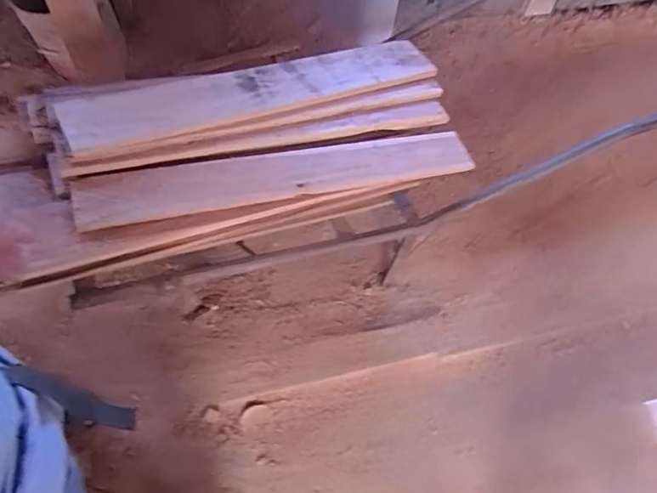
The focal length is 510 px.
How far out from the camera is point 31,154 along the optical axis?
1077 millimetres

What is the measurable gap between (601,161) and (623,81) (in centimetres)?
40.5

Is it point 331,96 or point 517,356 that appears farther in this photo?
point 517,356

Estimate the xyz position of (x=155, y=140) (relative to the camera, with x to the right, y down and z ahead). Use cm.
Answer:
(-34.7, -21.3, 103.2)

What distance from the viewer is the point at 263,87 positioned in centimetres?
116.4

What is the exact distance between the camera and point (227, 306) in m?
1.497

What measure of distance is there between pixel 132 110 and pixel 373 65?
59.7 cm

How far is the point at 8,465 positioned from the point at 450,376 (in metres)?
1.208

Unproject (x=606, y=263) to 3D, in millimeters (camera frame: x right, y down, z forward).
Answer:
(885, 55, 1632)

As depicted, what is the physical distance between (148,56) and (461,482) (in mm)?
1981

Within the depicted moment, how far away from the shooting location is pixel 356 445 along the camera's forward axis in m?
1.361

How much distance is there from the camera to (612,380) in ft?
4.764

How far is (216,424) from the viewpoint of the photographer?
4.454 feet

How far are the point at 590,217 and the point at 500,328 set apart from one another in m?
0.545

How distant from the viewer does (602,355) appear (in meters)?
1.487

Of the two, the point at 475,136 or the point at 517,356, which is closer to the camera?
the point at 517,356

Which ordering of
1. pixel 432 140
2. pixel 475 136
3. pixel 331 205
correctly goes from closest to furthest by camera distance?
pixel 331 205 → pixel 432 140 → pixel 475 136

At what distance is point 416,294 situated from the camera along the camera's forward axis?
153.8 centimetres

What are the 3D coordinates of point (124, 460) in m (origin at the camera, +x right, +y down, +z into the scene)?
(-0.518, 0.542, 1.302)

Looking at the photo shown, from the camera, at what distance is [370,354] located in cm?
144.2

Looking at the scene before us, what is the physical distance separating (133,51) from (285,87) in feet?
4.220

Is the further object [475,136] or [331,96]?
[475,136]

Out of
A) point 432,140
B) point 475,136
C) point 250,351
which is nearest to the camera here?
point 432,140
